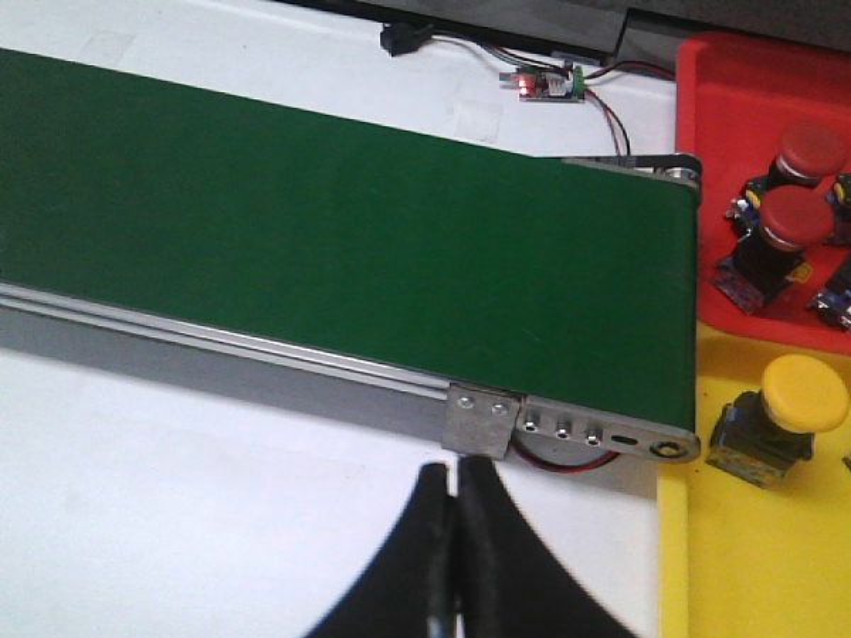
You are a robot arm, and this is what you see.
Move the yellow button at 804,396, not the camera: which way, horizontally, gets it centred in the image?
left

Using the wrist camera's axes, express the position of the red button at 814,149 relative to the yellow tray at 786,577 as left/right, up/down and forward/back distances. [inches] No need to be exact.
2 to the right, 9 up, 2 forward

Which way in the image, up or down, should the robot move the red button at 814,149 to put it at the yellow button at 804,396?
down

